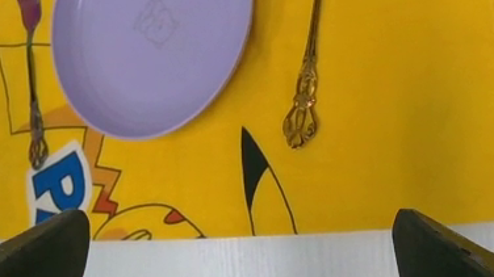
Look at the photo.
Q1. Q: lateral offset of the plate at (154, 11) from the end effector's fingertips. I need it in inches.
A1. For the plate at (154, 11): 3.0 in left.

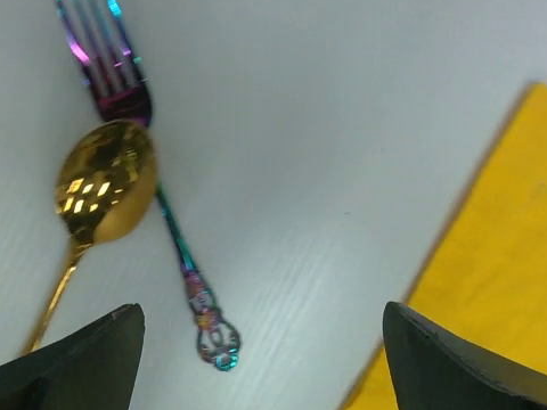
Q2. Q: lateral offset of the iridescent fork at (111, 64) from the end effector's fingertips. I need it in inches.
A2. For the iridescent fork at (111, 64): 2.8 in left.

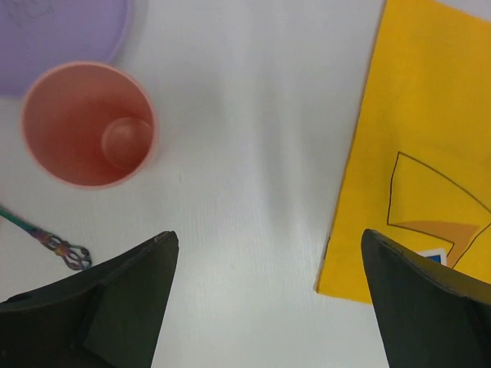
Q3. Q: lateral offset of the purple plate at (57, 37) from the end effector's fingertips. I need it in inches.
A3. For the purple plate at (57, 37): 8.4 in left.

